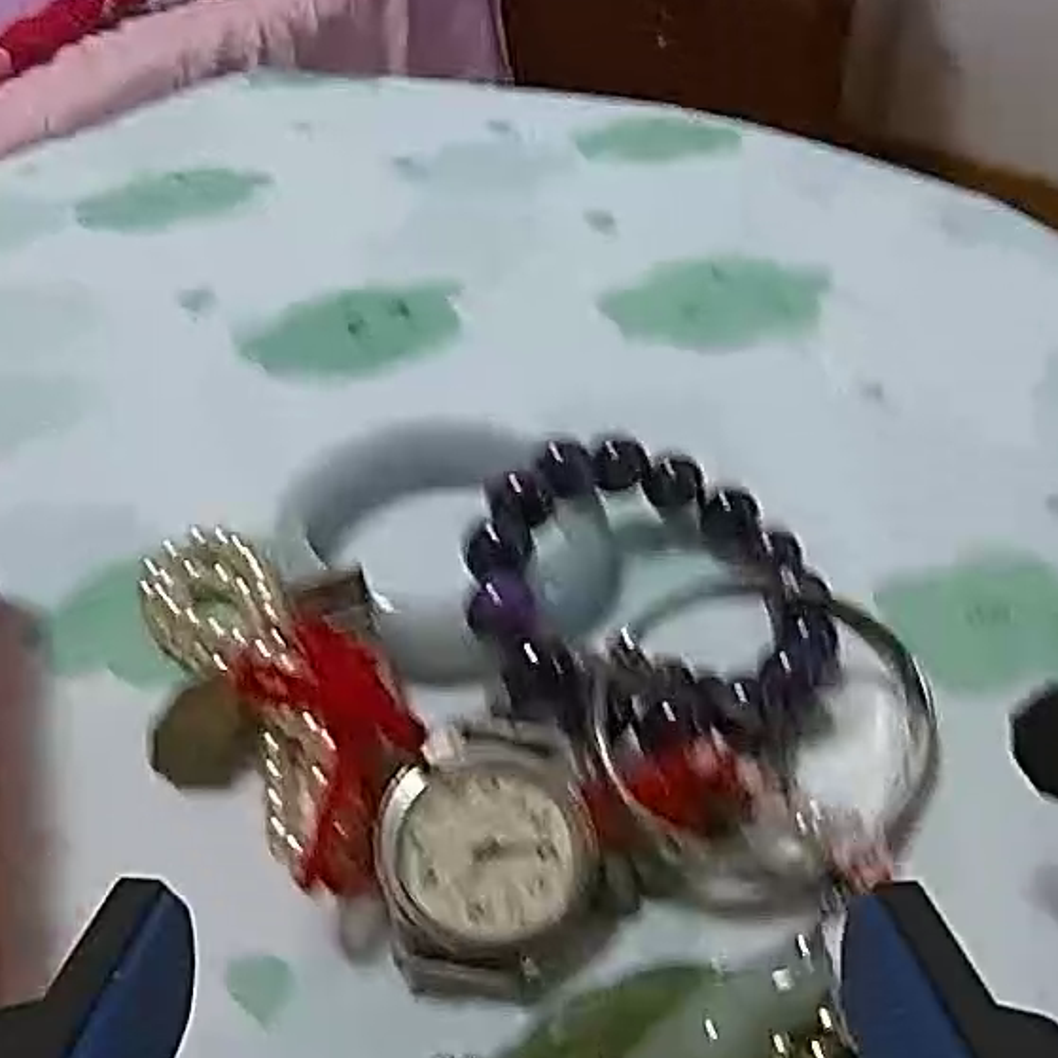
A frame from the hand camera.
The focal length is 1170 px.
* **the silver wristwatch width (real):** 3.6 centimetres
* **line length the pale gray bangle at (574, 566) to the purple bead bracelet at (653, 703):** 4.5 centimetres
